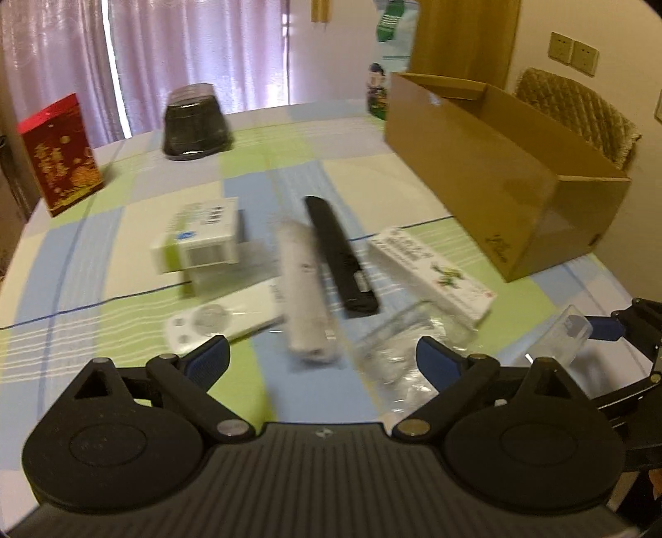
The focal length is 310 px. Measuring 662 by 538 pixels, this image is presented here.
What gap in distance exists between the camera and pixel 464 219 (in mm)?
337

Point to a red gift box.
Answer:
(58,153)

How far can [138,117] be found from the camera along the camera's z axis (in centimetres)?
112.7

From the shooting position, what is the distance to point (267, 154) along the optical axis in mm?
451

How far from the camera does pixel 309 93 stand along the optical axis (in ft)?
3.749

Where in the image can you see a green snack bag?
(383, 82)

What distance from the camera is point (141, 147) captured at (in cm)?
48.2

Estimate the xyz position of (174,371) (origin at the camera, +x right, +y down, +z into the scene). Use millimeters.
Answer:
(-46, 33, 82)

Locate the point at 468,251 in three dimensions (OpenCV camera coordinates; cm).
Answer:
(16.0, -1.3, 31.5)

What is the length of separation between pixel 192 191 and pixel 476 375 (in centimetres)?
39.5

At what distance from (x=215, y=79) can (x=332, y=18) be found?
0.683 m

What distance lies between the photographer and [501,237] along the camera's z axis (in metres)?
0.278

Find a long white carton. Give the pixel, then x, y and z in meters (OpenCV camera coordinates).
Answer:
(430,269), at (0.093, 0.005, 0.258)

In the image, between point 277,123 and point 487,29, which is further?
point 487,29

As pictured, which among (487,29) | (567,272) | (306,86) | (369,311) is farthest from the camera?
(306,86)

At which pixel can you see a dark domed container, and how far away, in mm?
(195, 122), 420 mm

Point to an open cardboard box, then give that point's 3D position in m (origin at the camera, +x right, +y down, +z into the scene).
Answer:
[497,165], at (0.170, -0.097, 0.259)

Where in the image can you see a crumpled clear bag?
[397, 351]

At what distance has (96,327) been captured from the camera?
0.228 m

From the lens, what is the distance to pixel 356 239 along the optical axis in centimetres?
32.2

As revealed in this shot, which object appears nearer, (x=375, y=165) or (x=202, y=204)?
(x=202, y=204)

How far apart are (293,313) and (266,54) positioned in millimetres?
1384
